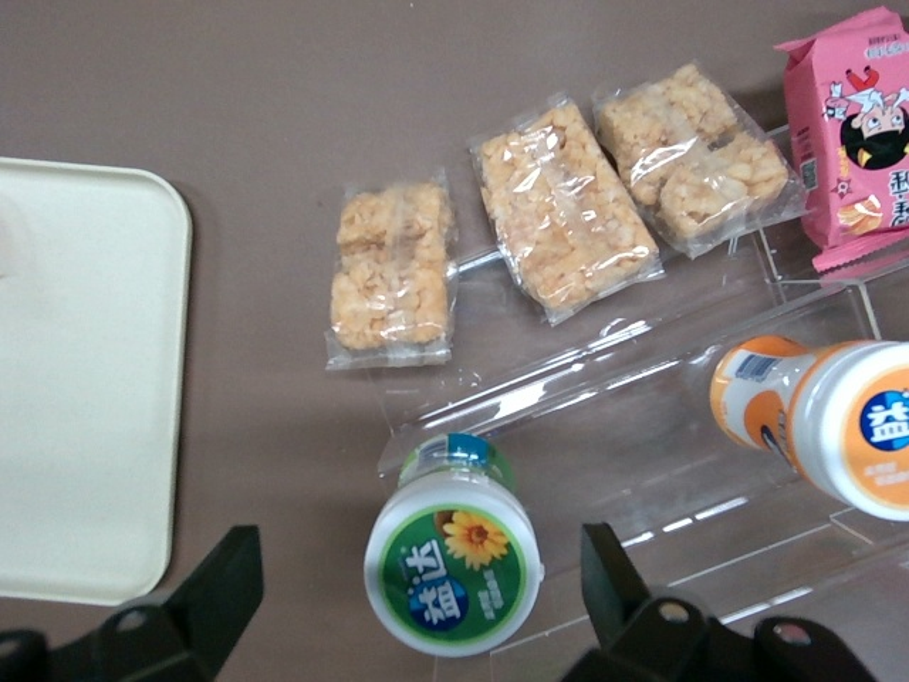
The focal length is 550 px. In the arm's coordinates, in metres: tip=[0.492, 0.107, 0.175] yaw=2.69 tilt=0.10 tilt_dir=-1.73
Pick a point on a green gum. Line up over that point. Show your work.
Green gum: pixel (455, 561)
Where the gripper would land: (429, 517)
Error right in the image ≈ 0.007 m
Error up in the image ≈ -0.014 m
Image right, in the arm's axes = (cos(yaw), sin(yaw)) = (cos(2.69), sin(2.69)) = (-0.900, 0.436)
Image up, in the arm's axes = (-sin(yaw), cos(yaw)) = (-0.436, -0.900)
Move = error right · image right + error up · image up = 0.007 · (-0.900, 0.436) + (-0.014) · (-0.436, -0.900) = (0.000, 0.016) m
Target = tip + move = (0.492, 0.107) + (0.000, 0.016) = (0.492, 0.123) m
Distance to move = √(0.000² + 0.016²) = 0.016 m
Lined up to begin with (within 0.02 m)? 0.016 < 0.02, so yes
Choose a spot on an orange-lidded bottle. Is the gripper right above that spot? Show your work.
Orange-lidded bottle: pixel (824, 421)
Where the gripper would land: (429, 517)
Error right in the image ≈ 0.120 m
Error up in the image ≈ 0.026 m
Image right, in the arm's axes = (cos(yaw), sin(yaw)) = (cos(2.69), sin(2.69)) = (-0.900, 0.436)
Image up, in the arm's axes = (-sin(yaw), cos(yaw)) = (-0.436, -0.900)
Move = error right · image right + error up · image up = 0.120 · (-0.900, 0.436) + 0.026 · (-0.436, -0.900) = (-0.119, 0.029) m
Target = tip + move = (0.492, 0.107) + (-0.119, 0.029) = (0.373, 0.136) m
Distance to move = √((-0.119)² + 0.029²) = 0.122 m
Lined up (within 0.02 m)? 0.122 ≥ 0.02, so no
